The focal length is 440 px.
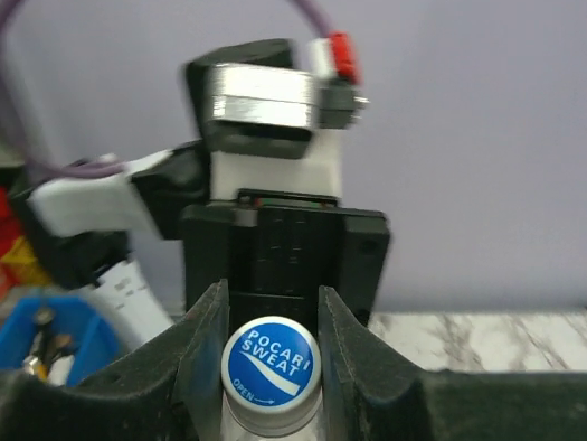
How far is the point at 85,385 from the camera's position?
0.070m

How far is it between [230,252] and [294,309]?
0.147 ft

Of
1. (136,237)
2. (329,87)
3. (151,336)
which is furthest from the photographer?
(136,237)

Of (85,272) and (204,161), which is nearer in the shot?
(204,161)

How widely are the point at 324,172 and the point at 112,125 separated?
1.807 ft

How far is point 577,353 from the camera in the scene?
76.9 cm

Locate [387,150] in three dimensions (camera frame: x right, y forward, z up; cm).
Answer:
(14.6, 68.6, 10.8)

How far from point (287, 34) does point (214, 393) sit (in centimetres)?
57.3

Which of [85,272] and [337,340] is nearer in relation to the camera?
[337,340]

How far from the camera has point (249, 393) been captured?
10.5cm

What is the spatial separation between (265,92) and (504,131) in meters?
0.613

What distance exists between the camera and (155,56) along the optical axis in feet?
1.978

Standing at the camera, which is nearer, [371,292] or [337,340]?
[337,340]

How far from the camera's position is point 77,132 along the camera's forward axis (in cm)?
66.4

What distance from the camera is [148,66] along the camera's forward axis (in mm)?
610

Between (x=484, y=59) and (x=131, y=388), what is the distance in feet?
2.166

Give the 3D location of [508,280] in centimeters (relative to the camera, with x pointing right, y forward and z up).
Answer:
(42.3, 85.1, -11.8)

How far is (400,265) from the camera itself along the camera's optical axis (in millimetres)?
827

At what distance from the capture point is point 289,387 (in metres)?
0.106

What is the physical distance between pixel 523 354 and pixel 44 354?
83.3cm

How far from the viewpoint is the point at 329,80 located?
176 mm

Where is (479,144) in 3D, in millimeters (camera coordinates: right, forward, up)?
(289, 682, 117)

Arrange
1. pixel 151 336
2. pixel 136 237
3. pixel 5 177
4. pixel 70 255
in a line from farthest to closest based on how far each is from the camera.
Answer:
pixel 5 177
pixel 136 237
pixel 151 336
pixel 70 255
